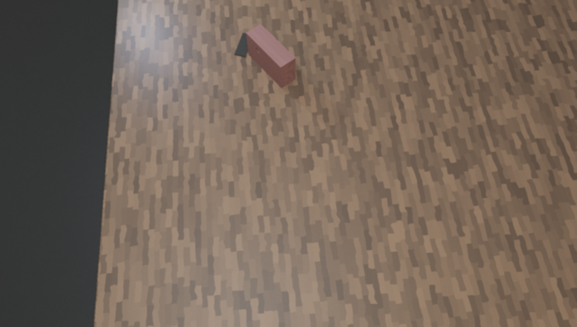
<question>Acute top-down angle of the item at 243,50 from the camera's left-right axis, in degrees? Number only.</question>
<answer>75</answer>
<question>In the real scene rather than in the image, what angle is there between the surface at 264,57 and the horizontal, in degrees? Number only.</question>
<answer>90</answer>
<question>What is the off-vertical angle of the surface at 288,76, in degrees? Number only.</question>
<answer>0</answer>
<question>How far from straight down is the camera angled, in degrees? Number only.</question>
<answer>28</answer>
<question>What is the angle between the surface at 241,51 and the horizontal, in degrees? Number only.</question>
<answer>1</answer>
